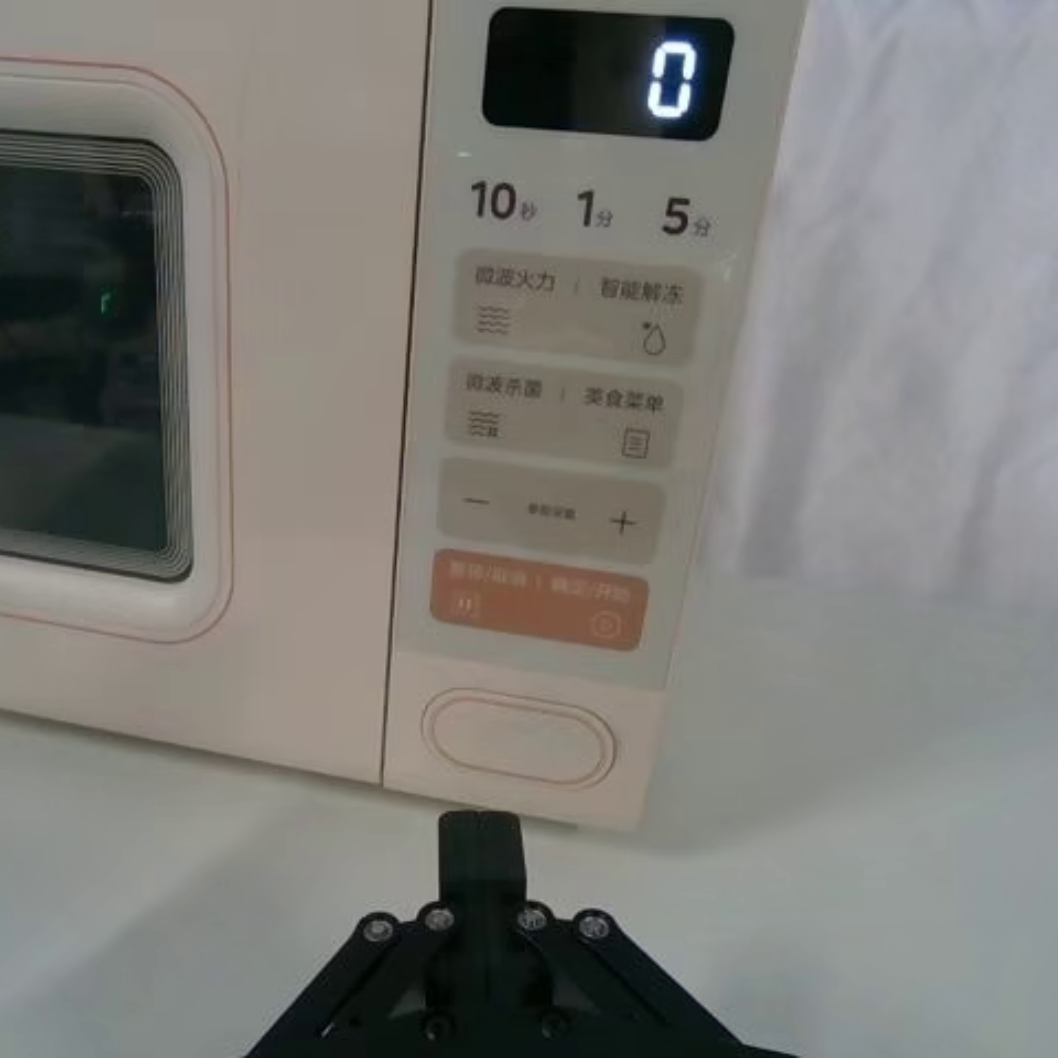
- Tell me how long the orange button is, end to end. Measure in cm.
- 5.9 cm
- Tell me the distance from the viewpoint to the display. Measure in cm.
- 19.0 cm
- Estimate the distance between the camera and the orange button. Measure in cm.
- 24.1 cm
